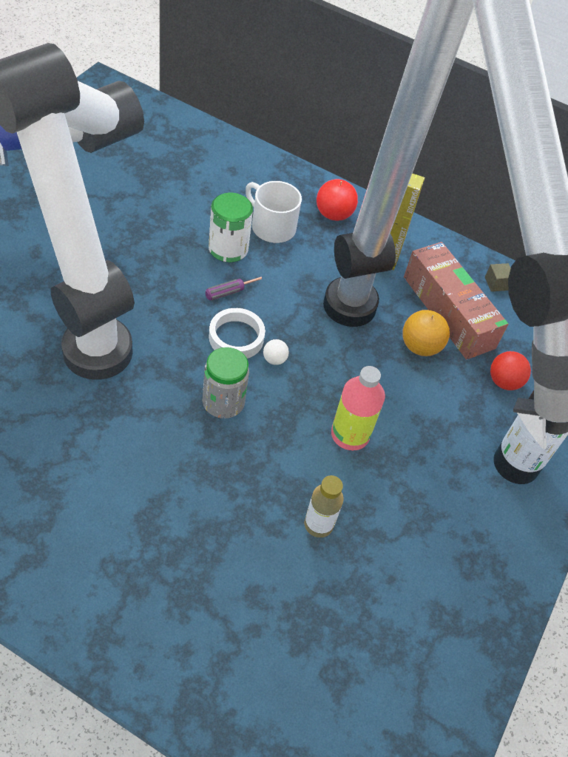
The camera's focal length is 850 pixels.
estimated depth of the ball near (276, 352) - 140 cm.
estimated depth of the mug near (276, 201) - 163 cm.
estimated depth of pixel (455, 653) - 118 cm.
estimated depth of the bottle near (325, 507) - 119 cm.
estimated depth of pixel (555, 243) - 85 cm.
estimated depth of pixel (265, 296) - 152 cm.
depth order pixel (299, 156) vs pixel (101, 345) - farther - Pixel (299, 156).
pixel (106, 276) range from camera - 126 cm.
